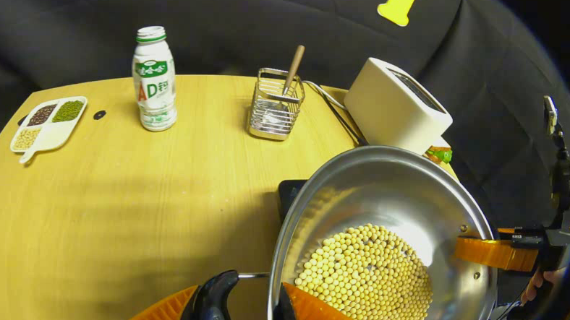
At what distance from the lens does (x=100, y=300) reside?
0.507 feet

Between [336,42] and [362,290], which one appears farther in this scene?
[336,42]

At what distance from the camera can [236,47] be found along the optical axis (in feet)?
1.76

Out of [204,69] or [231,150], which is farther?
[204,69]

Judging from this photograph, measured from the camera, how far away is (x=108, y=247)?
0.673 ft

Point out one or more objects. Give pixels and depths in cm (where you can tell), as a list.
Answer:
- black induction cooktop (288, 195): 27.9 cm
- tabletop (113, 223): 22.9 cm
- white toaster (397, 105): 39.1 cm
- white bottle (154, 87): 28.7 cm
- pot (443, 208)
- wire caddy (275, 105)

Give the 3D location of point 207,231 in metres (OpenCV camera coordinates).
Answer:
(-0.096, 0.103, 0.268)

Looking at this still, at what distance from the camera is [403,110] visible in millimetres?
379

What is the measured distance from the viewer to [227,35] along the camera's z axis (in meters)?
0.50

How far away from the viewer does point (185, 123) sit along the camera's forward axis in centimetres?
39.0

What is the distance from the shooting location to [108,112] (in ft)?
1.17

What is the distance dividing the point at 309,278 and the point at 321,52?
66.7 cm

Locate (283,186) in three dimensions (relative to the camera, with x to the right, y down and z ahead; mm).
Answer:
(-2, 37, 287)

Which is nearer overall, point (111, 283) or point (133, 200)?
point (111, 283)

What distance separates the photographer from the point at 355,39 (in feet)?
1.99

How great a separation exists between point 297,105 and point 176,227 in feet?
0.90

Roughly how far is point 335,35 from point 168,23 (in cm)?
45.1

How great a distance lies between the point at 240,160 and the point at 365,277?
0.26 m
